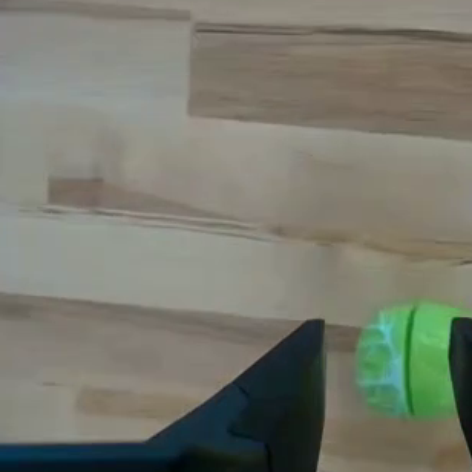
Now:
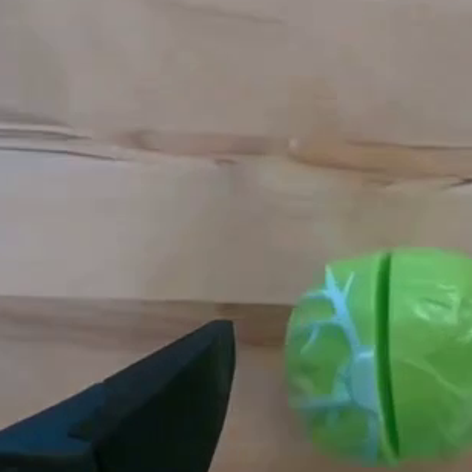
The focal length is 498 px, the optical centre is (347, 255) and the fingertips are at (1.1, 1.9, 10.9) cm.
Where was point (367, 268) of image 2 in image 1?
[402, 314]
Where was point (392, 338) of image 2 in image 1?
[412, 352]
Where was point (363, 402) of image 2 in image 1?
[395, 384]
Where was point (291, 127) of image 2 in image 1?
[366, 227]
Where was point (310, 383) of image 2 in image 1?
[368, 373]
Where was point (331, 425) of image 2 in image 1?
[377, 395]
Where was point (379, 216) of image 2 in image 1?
[414, 281]
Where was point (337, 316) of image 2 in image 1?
[385, 340]
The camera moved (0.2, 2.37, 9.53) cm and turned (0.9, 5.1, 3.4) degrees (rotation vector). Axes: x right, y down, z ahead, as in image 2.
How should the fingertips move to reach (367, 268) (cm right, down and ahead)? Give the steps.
In image 1: (402, 314)
Lens distortion: small
Corrected for the turn = (402, 314) rotated by (-0.9, -5.1, -3.4) degrees = (361, 320)
Shift in y = 320 - 268 = 52 px
Pixels from centre = 320 - 255 = 65 px
Depth = (focal length · move down - pixels from centre · move ahead) / shift = (498 · 2.37 - 65 · 9.53) / 52 = (1180.26 - 619.45) / 52 = 560.81 / 52 = 10.8 cm
Right of the camera = (x - centre x) · depth / focal length = (367 - 347) · 10.8 / 498 = 0.4 cm
Down from the camera = (y - centre y) · depth / focal length = (268 - 255) · 10.8 / 498 = 0.3 cm
From the fingertips = (right, down, depth) - fingertips = (0.4, 0.3, 10.8) - (1.1, 1.9, 10.9) = (-0.7, -1.6, -0.1) cm
Is that point where the fingertips would close? maybe
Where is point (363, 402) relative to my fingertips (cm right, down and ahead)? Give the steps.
In image 1: (395, 384)
Lens distortion: small, but there's too little parallax to triangulate reliably
Estimated depth ≈ 9.8 cm
Right of the camera = (x - centre x) · depth / focal length = (363 - 347) · 9.8 / 498 = 0.3 cm
Down from the camera = (y - centre y) · depth / focal length = (402 - 255) · 9.8 / 498 = 2.9 cm
From the fingertips = (right, down, depth) - fingertips = (0.3, 2.9, 9.8) - (1.1, 1.9, 10.9) = (-0.8, 1.0, -1.1) cm
Is that point where the fingertips would close? yes
